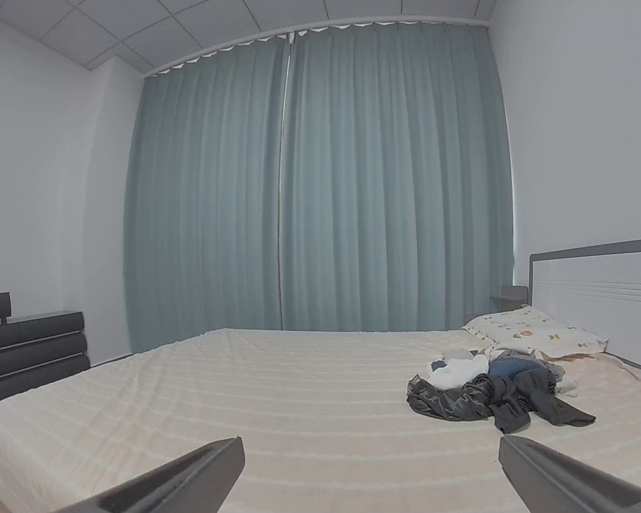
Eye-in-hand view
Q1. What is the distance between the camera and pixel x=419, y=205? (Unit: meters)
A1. 1.884

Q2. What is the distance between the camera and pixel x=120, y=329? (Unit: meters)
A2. 2.350

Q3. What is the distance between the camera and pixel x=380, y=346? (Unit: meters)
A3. 1.215

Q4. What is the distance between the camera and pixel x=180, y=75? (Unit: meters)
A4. 2.495

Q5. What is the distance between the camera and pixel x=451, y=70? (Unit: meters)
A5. 1.894

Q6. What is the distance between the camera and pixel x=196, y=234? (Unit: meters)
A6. 2.282

